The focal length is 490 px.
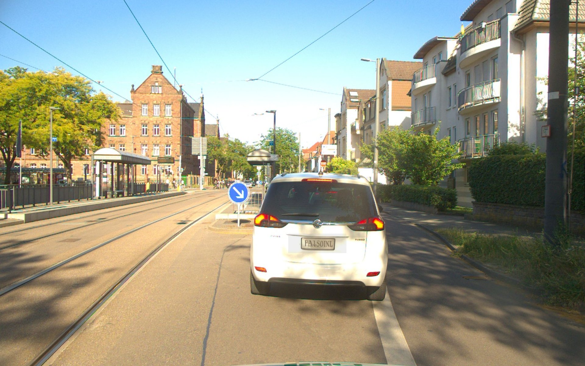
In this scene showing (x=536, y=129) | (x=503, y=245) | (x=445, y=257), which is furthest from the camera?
(x=536, y=129)

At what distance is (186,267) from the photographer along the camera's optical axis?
28.8 ft

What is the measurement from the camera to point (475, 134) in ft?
95.1

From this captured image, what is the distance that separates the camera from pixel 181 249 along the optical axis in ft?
36.7

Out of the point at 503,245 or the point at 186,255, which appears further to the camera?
the point at 186,255

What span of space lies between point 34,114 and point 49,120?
372 cm

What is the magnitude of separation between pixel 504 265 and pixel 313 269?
4726 mm

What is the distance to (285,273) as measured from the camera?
589 centimetres

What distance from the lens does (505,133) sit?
25.2 meters

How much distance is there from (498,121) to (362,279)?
74.2ft

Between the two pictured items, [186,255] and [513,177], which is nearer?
[186,255]

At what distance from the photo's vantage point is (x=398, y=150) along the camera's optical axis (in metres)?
30.3

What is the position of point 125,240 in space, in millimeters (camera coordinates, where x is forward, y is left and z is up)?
(12613, 4398, -1471)

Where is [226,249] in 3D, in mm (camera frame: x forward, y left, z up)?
(11102, 1597, -1480)

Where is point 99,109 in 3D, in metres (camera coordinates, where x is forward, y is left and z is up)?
(57.17, 23.01, 7.75)

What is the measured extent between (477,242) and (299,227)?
6175 millimetres

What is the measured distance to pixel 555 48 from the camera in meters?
8.76

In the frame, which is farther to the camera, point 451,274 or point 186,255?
point 186,255

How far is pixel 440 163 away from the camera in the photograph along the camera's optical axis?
29.6 m

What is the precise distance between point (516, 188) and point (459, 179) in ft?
49.4

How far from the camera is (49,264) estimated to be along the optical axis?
8.95 m

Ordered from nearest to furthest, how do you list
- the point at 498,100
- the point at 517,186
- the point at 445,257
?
the point at 445,257
the point at 517,186
the point at 498,100

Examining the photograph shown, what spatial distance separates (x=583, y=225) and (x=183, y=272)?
10372 mm
